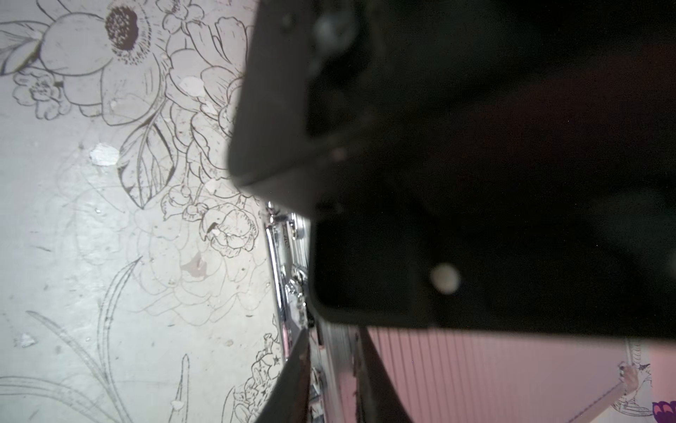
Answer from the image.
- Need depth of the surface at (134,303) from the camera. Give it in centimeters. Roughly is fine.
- approximately 12 cm
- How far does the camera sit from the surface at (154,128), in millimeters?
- approximately 131 mm
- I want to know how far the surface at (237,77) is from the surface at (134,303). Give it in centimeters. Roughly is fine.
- approximately 13 cm
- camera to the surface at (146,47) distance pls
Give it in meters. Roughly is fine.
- approximately 0.13 m
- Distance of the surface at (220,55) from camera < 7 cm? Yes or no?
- no
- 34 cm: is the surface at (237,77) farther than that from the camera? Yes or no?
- no
